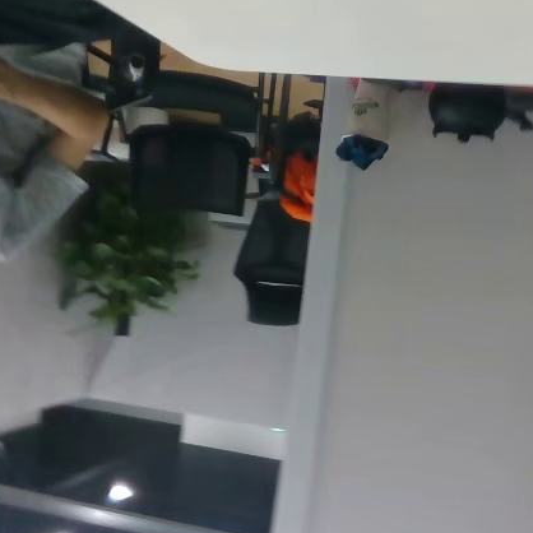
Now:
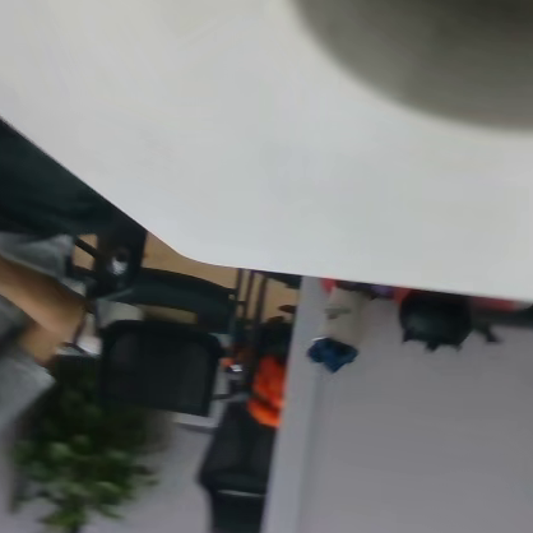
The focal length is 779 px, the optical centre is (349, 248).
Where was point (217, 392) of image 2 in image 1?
[249, 191]
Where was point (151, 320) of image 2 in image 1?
[177, 124]
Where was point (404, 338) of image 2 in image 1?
[435, 131]
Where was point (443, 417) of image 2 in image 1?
[475, 207]
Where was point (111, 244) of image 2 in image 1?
[125, 49]
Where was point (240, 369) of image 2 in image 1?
[270, 167]
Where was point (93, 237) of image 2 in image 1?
[108, 43]
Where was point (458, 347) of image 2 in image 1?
[491, 136]
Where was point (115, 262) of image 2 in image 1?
[131, 67]
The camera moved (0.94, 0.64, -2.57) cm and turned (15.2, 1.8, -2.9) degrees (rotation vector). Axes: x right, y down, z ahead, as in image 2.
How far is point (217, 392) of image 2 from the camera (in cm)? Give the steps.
In image 1: (249, 191)
Lens distortion: small
Without the rotation = (249, 191) rotated by (-15.2, -1.8, 2.9) degrees = (220, 394)
Parallax in x = 220 - 217 = 3 px, too small to triangulate
Estimated depth ≈ 357.6 cm
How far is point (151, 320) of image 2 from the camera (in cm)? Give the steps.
In image 1: (177, 124)
Lens distortion: small
Without the rotation = (177, 124) rotated by (-15.2, -1.8, 2.9) degrees = (154, 323)
Parallax in x = 154 - 151 = 3 px, too small to triangulate
Estimated depth ≈ 346.9 cm
